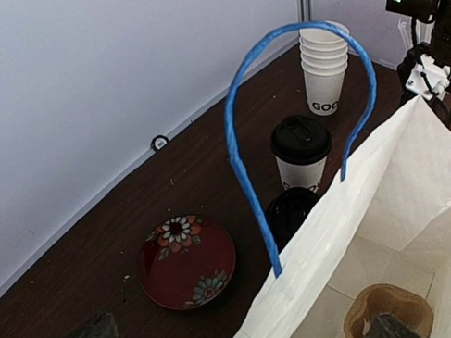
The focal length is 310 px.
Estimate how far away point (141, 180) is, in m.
0.589
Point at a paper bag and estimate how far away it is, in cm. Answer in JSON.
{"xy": [413, 196], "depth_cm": 26.7}
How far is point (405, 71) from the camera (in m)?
0.388
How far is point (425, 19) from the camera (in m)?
0.311
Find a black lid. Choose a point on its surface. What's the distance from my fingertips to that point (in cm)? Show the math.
Where the fingertips would meet: pixel (243, 335), depth ≈ 9.3 cm
Black lid: pixel (300, 139), depth ≈ 42.4 cm
Forward = object depth - fingertip depth = 42.4 - 9.3 = 33.1 cm
Right of the fingertips ≈ 8.3 cm
Down from the fingertips ≈ -10.1 cm
Straight-line distance = √(forward² + right² + down²) = √(33.1² + 8.3² + (-10.1)²) = 35.6 cm
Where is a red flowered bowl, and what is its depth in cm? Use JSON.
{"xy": [187, 256], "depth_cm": 46.5}
